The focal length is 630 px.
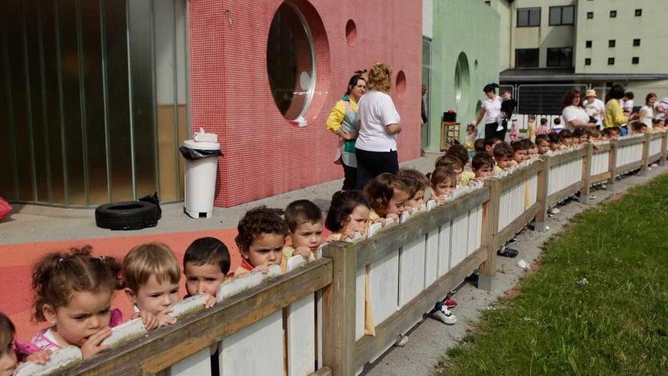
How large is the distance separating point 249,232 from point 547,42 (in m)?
56.7

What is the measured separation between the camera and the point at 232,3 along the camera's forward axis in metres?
8.72

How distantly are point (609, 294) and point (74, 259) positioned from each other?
4.50 meters

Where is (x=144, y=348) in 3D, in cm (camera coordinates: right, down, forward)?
(-62, 52, 204)

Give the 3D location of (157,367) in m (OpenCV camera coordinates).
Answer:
(-0.59, 0.60, 2.10)

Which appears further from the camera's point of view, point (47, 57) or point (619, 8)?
point (619, 8)

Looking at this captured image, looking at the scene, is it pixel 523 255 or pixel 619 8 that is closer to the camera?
pixel 523 255

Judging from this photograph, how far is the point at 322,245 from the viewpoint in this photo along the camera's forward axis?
3.24m

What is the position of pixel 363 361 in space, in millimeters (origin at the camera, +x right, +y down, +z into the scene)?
(169, 986, 3562)

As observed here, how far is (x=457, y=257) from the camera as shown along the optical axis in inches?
204

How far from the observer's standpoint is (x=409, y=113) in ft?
54.7

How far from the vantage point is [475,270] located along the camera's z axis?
5.88 metres

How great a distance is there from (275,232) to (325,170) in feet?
26.5

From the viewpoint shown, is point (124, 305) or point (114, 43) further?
point (114, 43)

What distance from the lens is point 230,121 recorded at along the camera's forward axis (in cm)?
882

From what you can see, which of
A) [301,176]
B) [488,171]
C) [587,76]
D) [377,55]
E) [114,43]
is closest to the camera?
[488,171]

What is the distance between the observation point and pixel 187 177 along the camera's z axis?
8297 mm

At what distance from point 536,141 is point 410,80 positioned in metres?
7.29

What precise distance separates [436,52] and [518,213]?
13110 mm

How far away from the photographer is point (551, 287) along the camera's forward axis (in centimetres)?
564

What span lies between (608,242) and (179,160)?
18.8 feet

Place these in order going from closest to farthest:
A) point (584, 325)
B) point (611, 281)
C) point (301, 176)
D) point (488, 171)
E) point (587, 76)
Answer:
point (584, 325) < point (611, 281) < point (488, 171) < point (301, 176) < point (587, 76)

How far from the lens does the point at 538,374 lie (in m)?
3.96
